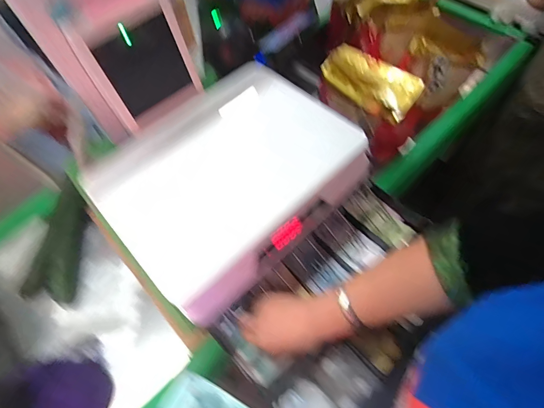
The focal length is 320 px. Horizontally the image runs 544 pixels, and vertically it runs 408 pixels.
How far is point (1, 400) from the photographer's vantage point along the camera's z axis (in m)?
0.512

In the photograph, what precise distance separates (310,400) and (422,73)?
0.719 metres

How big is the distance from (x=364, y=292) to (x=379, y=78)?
17.04 inches

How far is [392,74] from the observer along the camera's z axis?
621 millimetres

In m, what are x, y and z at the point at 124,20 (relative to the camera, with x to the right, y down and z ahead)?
(-0.205, -0.256, 0.452)

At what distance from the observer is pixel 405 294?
358 millimetres

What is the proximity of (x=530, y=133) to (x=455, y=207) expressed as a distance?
0.336 m

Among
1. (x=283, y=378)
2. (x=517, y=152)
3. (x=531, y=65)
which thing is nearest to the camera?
(x=283, y=378)

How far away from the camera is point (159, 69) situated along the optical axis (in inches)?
20.21

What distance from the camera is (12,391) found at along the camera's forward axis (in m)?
0.533

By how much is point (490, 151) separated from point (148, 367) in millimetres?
1067

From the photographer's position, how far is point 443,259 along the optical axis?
331mm

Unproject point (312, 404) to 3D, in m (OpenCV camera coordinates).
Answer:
(0.056, 0.279, 0.450)

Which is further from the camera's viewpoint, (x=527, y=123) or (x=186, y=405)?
(x=527, y=123)

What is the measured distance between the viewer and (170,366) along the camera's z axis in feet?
2.392

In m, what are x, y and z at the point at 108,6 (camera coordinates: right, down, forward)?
(-0.219, -0.266, 0.435)

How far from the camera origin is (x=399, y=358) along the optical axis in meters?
0.487

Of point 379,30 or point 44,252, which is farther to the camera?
point 379,30

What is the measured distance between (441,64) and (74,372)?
968 mm

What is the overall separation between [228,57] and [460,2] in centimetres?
81.6

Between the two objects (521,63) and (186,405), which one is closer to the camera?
(186,405)

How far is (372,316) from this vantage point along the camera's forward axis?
381mm

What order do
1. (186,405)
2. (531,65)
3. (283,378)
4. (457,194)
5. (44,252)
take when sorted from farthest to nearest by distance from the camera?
(457,194) → (531,65) → (44,252) → (283,378) → (186,405)
